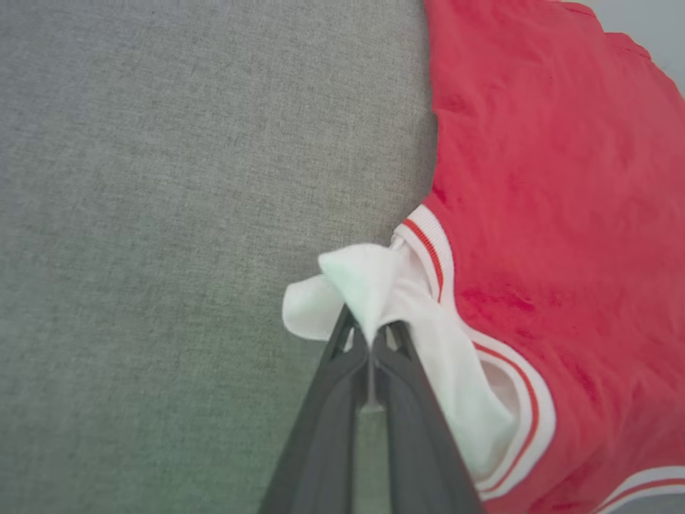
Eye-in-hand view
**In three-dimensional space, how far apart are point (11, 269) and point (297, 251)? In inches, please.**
3.8

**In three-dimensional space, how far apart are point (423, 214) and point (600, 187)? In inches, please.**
5.0

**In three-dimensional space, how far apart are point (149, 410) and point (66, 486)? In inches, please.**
1.2

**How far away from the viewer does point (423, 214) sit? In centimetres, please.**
14.8

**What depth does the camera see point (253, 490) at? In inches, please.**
4.8

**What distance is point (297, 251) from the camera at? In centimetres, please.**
14.3

